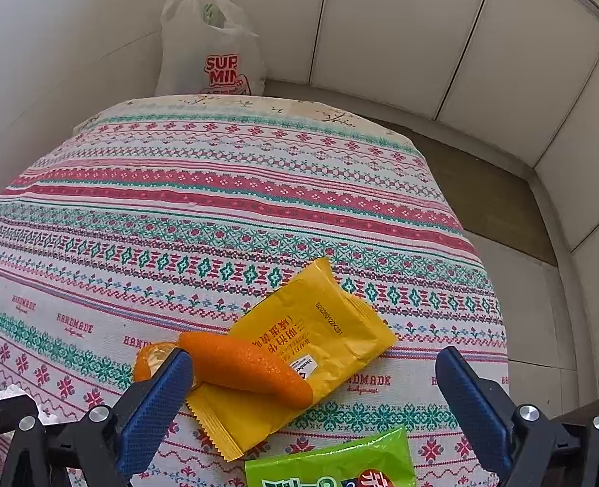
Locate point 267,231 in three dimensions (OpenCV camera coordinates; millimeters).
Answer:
(-26, -10, 244)

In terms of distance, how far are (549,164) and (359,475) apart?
3.394ft

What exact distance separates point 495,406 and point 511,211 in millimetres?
892

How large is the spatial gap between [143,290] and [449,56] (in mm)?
880

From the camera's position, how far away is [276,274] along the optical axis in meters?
0.218

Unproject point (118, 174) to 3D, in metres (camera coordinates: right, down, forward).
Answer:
(-0.196, -0.079, 0.276)

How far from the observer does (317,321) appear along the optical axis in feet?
0.599

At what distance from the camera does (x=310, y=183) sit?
288 millimetres

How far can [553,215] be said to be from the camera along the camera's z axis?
2.198ft

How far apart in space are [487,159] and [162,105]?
3.167ft

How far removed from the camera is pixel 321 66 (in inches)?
30.65

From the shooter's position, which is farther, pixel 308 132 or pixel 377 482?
pixel 308 132

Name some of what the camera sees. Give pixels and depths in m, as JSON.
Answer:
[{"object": "yellow wrapper", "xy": [316, 340], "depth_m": 0.178}]

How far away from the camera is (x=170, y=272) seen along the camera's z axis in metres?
0.213

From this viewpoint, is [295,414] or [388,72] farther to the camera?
[388,72]

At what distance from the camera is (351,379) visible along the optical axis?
17.4 centimetres

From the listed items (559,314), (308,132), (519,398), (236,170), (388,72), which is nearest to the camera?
(236,170)

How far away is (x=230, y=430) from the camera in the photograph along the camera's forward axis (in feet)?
0.465
